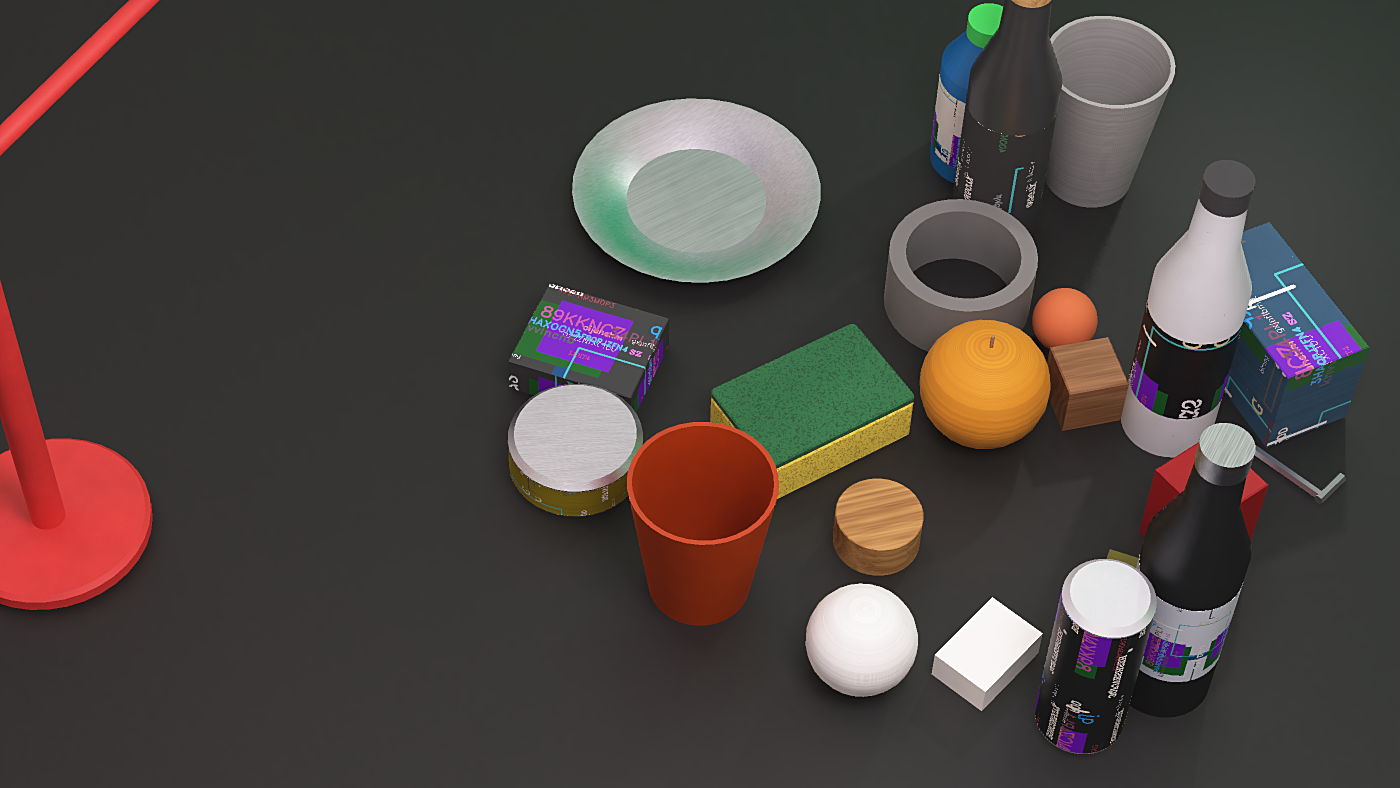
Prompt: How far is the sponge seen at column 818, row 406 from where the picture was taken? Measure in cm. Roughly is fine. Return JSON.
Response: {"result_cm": 170}

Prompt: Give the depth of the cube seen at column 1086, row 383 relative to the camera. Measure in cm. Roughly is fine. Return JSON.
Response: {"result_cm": 171}

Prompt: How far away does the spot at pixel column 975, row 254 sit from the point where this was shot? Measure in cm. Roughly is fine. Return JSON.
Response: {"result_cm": 182}

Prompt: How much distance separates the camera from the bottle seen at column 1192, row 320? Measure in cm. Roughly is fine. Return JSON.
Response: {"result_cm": 162}

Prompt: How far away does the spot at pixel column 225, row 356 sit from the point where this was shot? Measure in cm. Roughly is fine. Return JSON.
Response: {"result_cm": 176}

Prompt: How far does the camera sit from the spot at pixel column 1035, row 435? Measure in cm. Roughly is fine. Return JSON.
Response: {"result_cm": 174}

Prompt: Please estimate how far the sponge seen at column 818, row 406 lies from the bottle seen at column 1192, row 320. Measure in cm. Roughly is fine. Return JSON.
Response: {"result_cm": 24}

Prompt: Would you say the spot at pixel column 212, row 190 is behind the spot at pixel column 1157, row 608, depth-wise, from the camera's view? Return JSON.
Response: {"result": true}

